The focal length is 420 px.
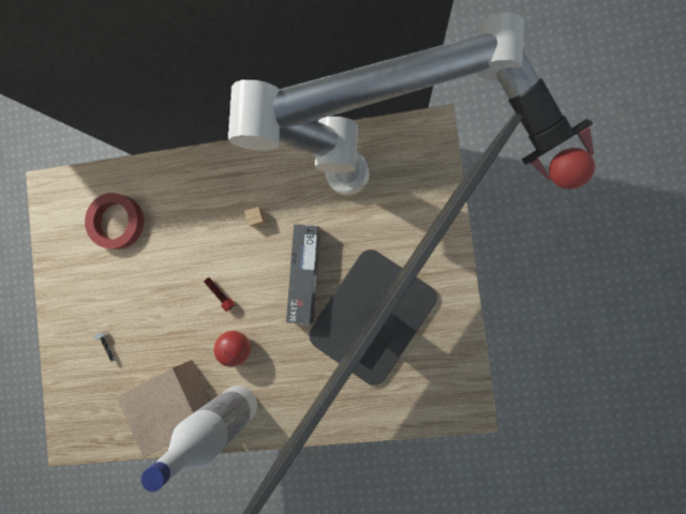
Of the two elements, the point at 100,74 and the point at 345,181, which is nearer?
the point at 345,181

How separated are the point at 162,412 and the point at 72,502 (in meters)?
1.349

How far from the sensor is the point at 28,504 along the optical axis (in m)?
1.666

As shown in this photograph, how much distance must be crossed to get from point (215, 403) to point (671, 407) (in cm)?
154.2

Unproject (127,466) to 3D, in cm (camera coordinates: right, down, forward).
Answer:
(-84.6, 82.1, 162.7)

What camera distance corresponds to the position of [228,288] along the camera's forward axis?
2.732 ft

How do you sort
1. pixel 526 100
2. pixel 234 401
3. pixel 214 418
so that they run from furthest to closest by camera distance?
pixel 234 401 > pixel 214 418 > pixel 526 100

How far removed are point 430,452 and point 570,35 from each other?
1598 millimetres

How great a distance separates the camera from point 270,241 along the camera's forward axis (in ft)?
2.714

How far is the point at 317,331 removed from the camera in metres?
0.799

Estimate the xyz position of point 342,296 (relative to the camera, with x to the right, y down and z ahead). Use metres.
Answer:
(-0.001, 0.075, 0.797)

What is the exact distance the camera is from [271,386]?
0.814 meters

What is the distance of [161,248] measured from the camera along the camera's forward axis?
85.2 centimetres

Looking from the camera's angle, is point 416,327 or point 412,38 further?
point 412,38

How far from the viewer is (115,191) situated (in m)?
0.869

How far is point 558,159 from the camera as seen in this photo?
650 mm

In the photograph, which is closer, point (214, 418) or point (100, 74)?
point (214, 418)

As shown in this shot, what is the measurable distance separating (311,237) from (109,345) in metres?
0.481

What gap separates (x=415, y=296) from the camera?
782mm

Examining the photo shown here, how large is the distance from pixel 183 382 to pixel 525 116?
739 millimetres

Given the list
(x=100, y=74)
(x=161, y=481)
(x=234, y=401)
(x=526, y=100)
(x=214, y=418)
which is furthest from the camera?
(x=100, y=74)

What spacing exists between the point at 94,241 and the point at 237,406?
0.447 meters

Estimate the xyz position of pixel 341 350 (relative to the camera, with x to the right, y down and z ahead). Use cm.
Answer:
(-0.3, 17.9, 79.2)
